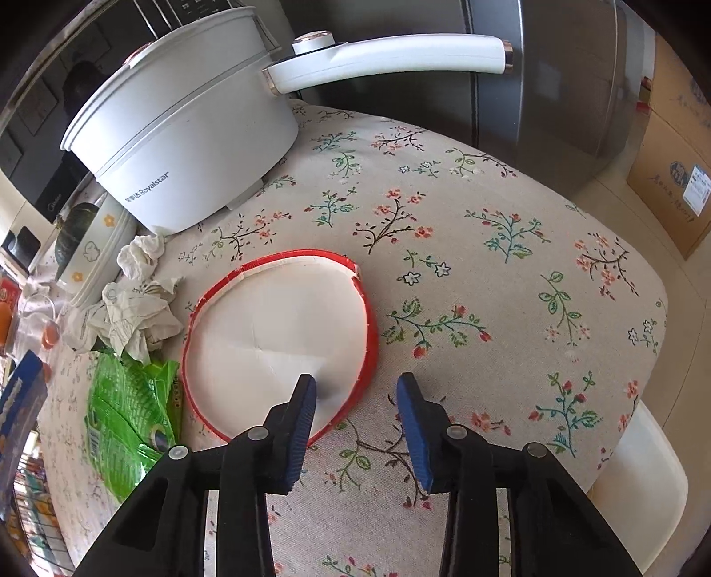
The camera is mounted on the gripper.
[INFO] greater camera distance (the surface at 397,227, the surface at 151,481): The surface at 397,227.
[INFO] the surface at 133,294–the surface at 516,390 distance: 0.25 m.
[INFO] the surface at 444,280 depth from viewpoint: 0.15 m.
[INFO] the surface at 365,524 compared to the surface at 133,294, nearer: The surface at 365,524.
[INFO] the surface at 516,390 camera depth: 0.11 m.
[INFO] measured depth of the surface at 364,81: 0.39 m.
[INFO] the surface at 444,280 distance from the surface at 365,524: 0.13 m.
